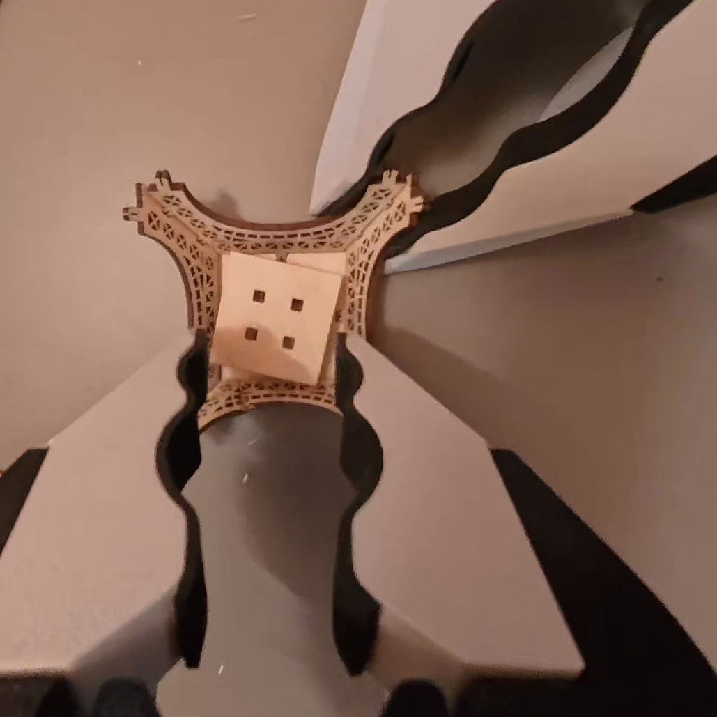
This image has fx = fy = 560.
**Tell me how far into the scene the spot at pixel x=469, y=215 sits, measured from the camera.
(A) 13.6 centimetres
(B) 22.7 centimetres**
A

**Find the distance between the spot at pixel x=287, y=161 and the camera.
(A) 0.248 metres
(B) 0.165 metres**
B

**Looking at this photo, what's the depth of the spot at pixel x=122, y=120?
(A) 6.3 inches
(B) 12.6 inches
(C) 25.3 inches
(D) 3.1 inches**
A

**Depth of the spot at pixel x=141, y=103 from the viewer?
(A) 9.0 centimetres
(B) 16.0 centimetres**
B

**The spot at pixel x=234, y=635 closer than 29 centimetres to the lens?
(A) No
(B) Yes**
B

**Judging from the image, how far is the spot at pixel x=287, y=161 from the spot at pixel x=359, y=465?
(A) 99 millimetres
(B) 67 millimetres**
A

